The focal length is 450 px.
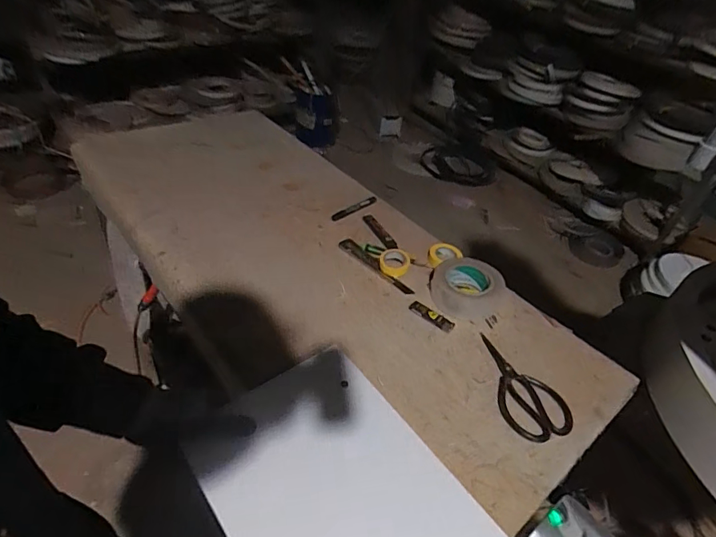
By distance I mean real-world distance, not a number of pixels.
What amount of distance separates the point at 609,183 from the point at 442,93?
1.046 metres

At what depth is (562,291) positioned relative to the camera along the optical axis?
2.420 metres

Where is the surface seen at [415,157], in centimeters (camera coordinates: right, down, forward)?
(33.2, -63.3, 256.6)

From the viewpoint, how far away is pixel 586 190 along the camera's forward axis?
87.71 inches

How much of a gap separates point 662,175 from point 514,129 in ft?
2.439

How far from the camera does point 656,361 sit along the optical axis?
2.639 feet

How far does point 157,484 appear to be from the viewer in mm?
541

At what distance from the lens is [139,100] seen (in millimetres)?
2499

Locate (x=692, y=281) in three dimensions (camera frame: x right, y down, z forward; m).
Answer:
(0.606, 0.024, 0.811)

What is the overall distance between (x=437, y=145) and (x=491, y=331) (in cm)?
212.1

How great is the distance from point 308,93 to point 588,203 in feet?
5.296

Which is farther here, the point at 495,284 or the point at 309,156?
the point at 309,156

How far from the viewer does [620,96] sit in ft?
5.836

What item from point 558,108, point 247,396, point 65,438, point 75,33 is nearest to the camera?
point 65,438

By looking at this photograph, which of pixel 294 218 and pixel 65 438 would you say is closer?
pixel 65 438

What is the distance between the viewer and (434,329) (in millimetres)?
759

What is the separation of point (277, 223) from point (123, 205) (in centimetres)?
33.0

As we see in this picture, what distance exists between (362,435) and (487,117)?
7.077 ft

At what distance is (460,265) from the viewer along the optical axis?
82.7 cm

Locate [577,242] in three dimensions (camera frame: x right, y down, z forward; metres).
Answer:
(1.148, -0.136, 2.342)

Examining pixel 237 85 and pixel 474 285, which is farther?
pixel 237 85

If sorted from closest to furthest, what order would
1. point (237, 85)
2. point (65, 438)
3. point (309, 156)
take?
point (65, 438)
point (309, 156)
point (237, 85)

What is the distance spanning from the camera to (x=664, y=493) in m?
0.950
